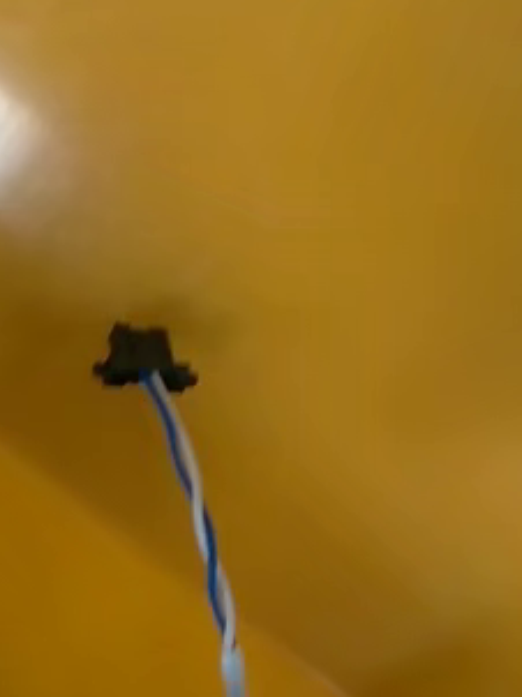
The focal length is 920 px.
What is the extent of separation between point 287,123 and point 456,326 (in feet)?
0.130

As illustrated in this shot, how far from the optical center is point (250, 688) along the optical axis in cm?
16.3

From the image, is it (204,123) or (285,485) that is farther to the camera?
(285,485)

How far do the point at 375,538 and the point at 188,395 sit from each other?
0.042 m

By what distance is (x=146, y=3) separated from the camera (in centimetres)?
11.7

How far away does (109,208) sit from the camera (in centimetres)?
13.2

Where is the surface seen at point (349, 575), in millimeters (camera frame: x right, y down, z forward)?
(16, 40, 164)

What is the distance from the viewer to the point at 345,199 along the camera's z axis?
128mm

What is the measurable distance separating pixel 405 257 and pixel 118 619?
7.6 centimetres

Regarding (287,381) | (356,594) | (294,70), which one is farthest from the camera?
(356,594)

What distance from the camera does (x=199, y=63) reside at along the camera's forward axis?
120 millimetres

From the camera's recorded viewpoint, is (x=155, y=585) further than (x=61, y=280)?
Yes

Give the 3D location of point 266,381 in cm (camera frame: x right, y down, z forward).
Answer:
(0.1, 0.5, 14.5)

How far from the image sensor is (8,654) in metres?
0.133

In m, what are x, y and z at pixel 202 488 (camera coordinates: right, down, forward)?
(-0.010, 0.024, 0.156)

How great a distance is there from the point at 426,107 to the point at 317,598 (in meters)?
0.091

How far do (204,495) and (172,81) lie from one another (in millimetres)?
71

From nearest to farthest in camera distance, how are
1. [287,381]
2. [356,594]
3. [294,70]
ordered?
[294,70], [287,381], [356,594]

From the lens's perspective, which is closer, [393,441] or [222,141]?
[222,141]

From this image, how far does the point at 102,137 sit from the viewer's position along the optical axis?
12.7 centimetres

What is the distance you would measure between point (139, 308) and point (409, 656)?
3.35 inches

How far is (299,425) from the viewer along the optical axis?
0.486 ft

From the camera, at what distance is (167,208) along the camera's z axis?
0.430ft
